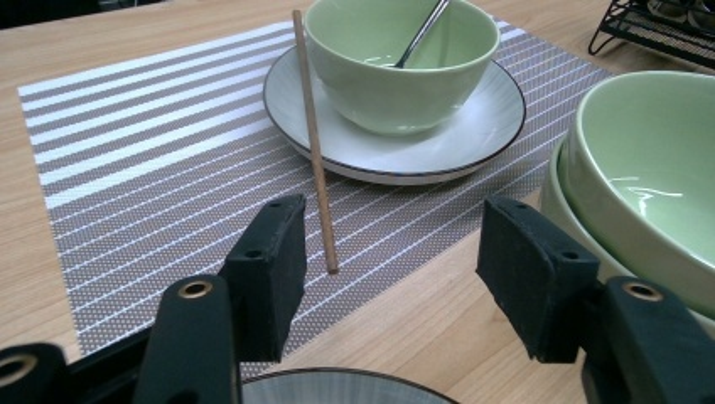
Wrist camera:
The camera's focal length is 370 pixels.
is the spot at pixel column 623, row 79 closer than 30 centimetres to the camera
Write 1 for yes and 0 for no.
1
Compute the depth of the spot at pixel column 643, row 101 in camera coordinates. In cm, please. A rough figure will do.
18 centimetres
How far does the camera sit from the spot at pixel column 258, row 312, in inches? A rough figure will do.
3 inches
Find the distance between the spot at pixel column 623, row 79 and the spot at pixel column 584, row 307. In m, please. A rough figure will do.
0.15 metres
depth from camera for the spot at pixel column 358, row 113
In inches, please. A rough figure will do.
9 inches
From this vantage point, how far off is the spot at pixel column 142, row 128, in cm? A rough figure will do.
26 centimetres
